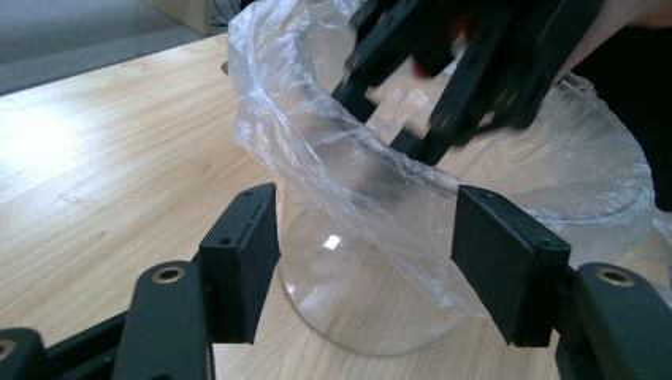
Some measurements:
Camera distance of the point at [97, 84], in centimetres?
34.7 centimetres.
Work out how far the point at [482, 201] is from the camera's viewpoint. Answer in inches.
3.4 inches.
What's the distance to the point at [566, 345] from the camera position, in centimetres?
6.6 centimetres.
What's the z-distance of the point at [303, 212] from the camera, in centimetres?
29.0 centimetres.
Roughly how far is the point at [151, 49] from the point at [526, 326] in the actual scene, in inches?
75.4 inches.
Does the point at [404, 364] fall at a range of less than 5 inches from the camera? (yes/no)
No.
